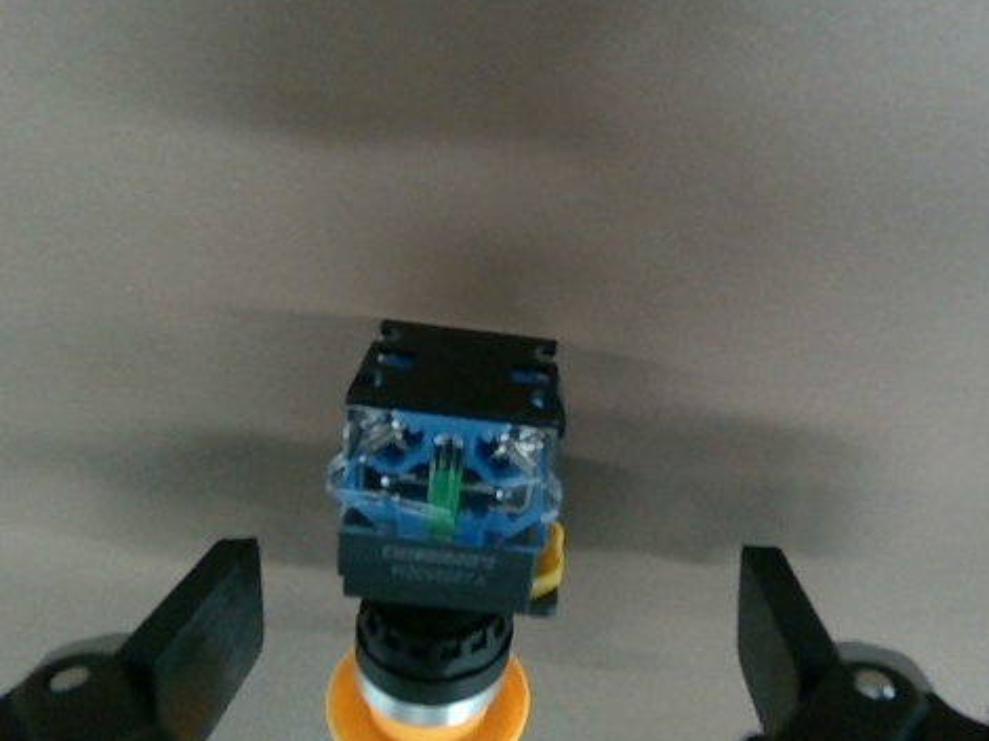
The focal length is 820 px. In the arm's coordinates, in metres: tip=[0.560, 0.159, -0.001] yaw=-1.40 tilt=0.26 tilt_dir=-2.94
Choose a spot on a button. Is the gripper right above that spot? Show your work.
Button: pixel (447, 539)
Going straight down, the gripper lands at: (507, 562)
Offset right in the image ≈ -0.009 m
Offset up in the image ≈ 0.026 m
Image right, in the arm's axes = (cos(yaw), sin(yaw)) = (cos(-1.40), sin(-1.40)) = (0.170, -0.985)
Image up, in the arm's axes = (-sin(yaw), cos(yaw)) = (0.985, 0.170)
Move = offset right · image right + offset up · image up = -0.009 · (0.170, -0.985) + 0.026 · (0.985, 0.170) = (0.024, 0.013) m
Goal = tip + move = (0.560, 0.159) + (0.024, 0.013) = (0.584, 0.172) m
Distance to move = √(0.024² + 0.013²) = 0.027 m
Lined up (within 0.02 m)? 0.027 ≥ 0.02, so no
